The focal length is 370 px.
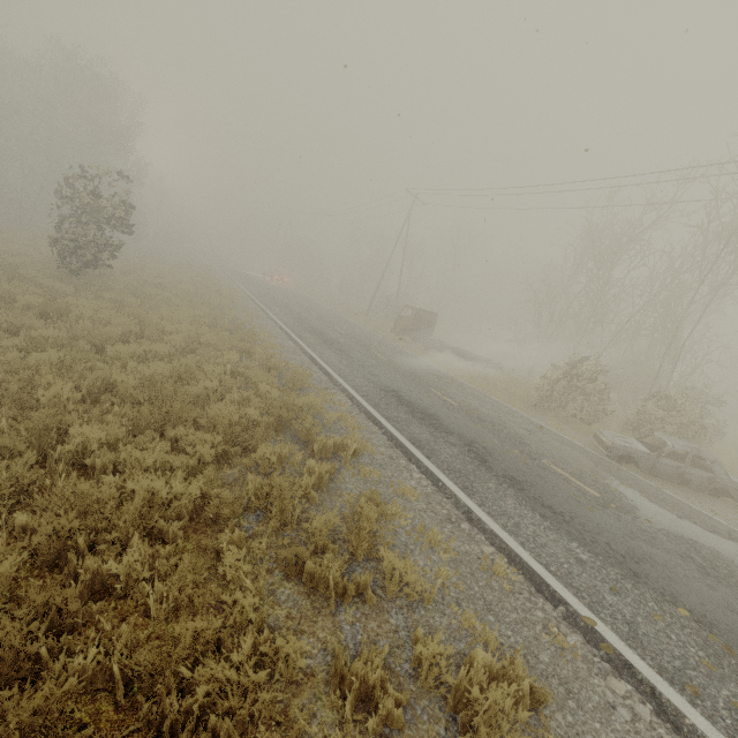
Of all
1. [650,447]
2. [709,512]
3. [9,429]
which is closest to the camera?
[9,429]

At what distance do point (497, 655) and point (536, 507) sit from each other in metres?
3.86

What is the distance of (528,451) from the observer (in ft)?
32.0

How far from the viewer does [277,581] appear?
4195mm

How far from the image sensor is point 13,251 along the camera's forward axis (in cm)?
1692

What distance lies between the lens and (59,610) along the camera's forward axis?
3.41m

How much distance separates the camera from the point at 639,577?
5.64 meters

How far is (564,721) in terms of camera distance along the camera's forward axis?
348cm

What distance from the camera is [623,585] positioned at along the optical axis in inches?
212

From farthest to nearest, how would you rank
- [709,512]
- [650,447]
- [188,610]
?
[650,447], [709,512], [188,610]

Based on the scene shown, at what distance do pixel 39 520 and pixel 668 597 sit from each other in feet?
26.7

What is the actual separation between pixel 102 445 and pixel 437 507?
5387 mm

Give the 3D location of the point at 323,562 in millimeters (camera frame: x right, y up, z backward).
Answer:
(-512, -2171, -4148)

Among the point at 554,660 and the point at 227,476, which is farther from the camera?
the point at 227,476

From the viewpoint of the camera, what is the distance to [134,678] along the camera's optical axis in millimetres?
2926

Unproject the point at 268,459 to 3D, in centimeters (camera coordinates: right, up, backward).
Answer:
(-167, -150, -611)

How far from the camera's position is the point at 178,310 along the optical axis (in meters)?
14.5

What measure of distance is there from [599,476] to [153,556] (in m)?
9.82

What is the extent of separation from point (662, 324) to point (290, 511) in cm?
1976

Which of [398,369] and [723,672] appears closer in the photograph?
[723,672]
